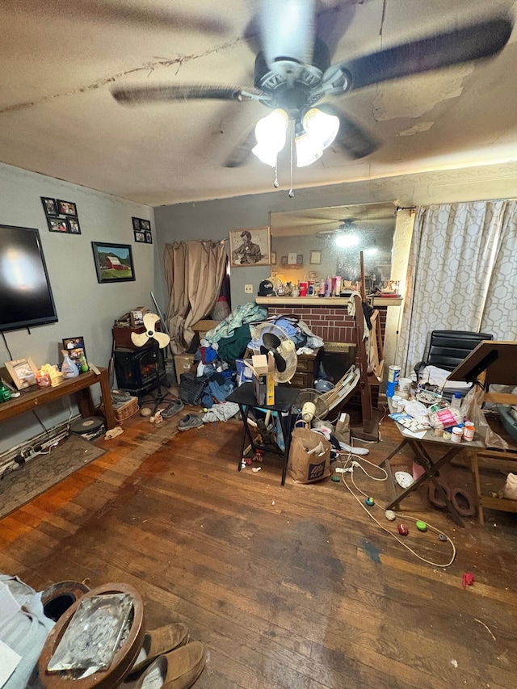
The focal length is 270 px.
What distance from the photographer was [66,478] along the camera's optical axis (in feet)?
7.23

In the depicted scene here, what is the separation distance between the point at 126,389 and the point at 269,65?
3.34 metres

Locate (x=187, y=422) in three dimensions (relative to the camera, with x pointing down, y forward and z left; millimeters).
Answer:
(823, 2889, 750)

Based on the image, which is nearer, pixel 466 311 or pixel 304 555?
pixel 304 555

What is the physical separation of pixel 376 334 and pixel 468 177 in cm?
165

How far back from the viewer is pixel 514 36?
41.1 inches

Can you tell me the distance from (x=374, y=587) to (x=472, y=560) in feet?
1.96

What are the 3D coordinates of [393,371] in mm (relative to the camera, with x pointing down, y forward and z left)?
(287, 2842, -1413)

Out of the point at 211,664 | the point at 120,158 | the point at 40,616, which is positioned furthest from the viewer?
the point at 120,158

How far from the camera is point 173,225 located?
379 cm

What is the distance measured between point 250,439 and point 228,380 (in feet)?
3.47

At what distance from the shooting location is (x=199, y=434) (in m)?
2.76

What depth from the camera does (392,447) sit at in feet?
8.02

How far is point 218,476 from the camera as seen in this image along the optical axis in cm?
217

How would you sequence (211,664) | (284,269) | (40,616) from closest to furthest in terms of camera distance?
(40,616) → (211,664) → (284,269)

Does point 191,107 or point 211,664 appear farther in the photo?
point 191,107

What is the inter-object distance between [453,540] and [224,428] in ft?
6.48

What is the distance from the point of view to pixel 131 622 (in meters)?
0.83

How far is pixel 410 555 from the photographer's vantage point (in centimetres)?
153

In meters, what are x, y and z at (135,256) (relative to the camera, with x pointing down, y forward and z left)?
(-1.17, 3.62, 1.64)

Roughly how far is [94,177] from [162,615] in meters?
3.34

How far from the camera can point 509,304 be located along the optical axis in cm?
261

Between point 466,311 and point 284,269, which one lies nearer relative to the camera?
point 466,311
